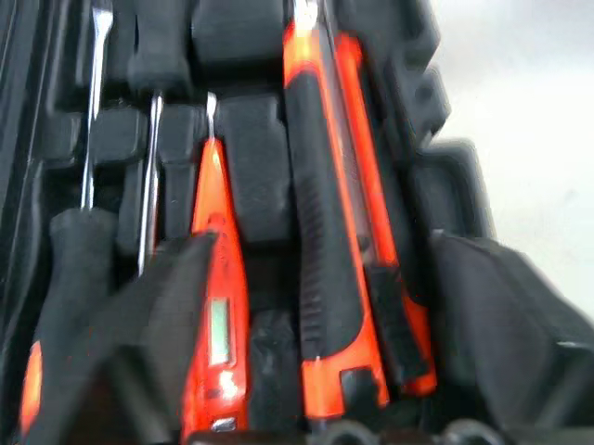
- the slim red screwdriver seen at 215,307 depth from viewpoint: 9.6 cm
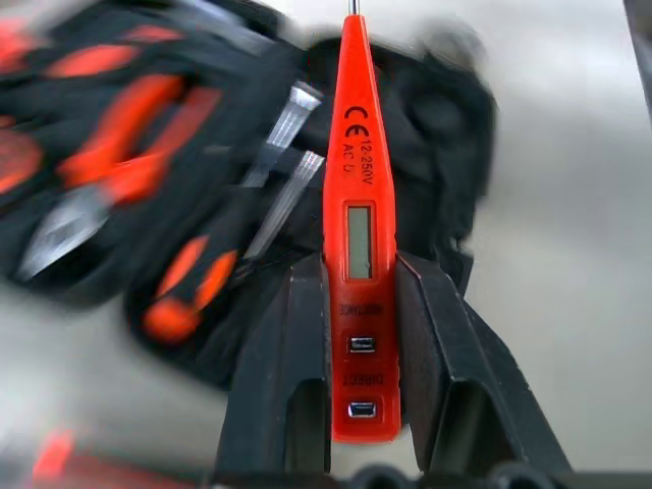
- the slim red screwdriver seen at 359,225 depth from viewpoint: 9.3 cm
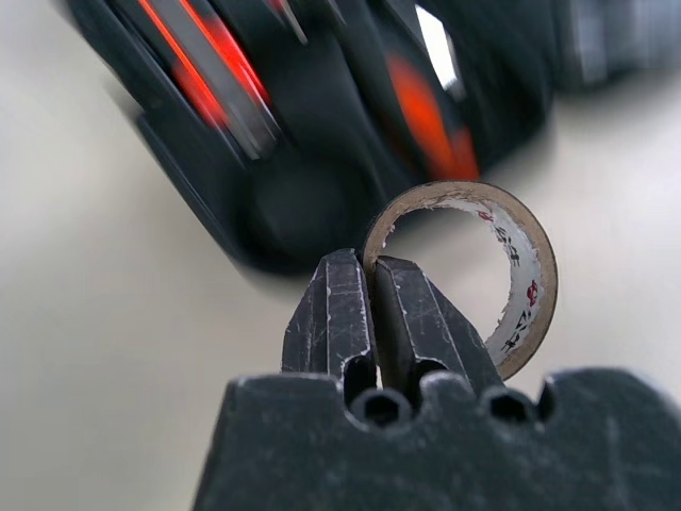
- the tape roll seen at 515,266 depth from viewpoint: 11.1 cm
